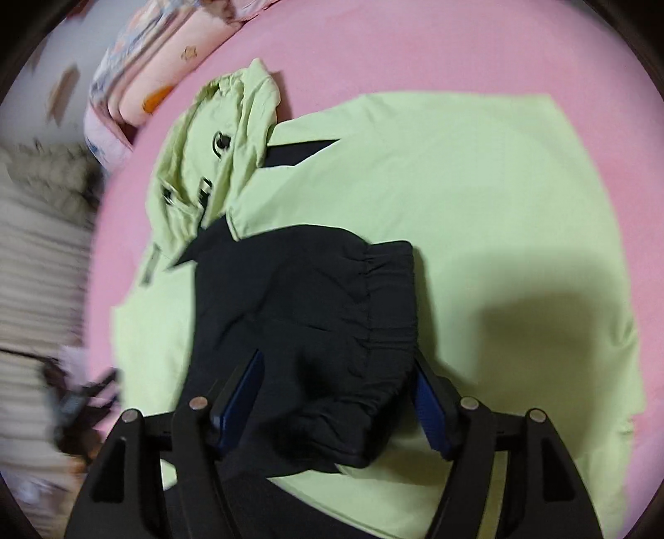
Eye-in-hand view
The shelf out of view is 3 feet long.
Is the spot at x=455, y=256 or the black sleeve at pixel x=307, y=315 the nearer one? Reply in plain English. Answer: The spot at x=455, y=256 is closest.
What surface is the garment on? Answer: It is lying on a smooth pink surface.
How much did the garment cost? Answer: Can't tell from the photo.
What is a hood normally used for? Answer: It covers the head to protect it from wind or rain.
5 inches: is the hood at pixel x=216, y=137 farther than that from the camera? Reply YES or NO. Answer: YES
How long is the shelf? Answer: 3 feet
